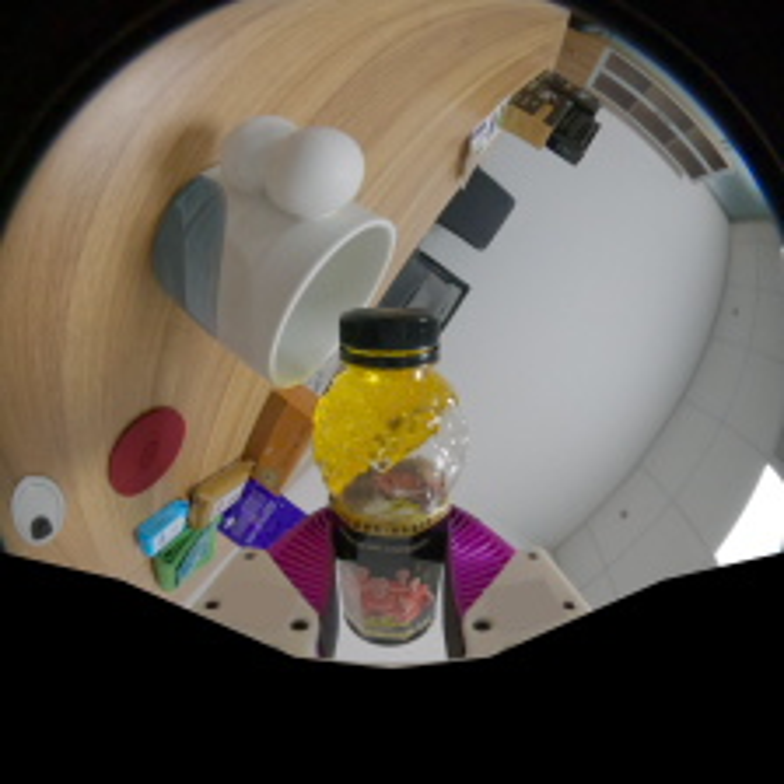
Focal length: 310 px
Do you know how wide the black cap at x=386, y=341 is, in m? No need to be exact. The real width of the black cap at x=386, y=341 is roughly 0.02 meters.
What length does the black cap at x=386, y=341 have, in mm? At full length, the black cap at x=386, y=341 measures close to 32 millimeters.
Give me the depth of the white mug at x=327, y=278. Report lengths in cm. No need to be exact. Seen from the camera, the white mug at x=327, y=278 lies at a depth of 16 centimeters.
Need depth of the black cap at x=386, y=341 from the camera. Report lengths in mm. Measured from the camera, the black cap at x=386, y=341 is 94 millimeters away.
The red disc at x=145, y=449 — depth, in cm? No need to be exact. Measured from the camera, the red disc at x=145, y=449 is 17 centimeters away.
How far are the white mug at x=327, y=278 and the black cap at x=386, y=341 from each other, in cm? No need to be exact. The white mug at x=327, y=278 and the black cap at x=386, y=341 sit about 9 centimeters from each other.
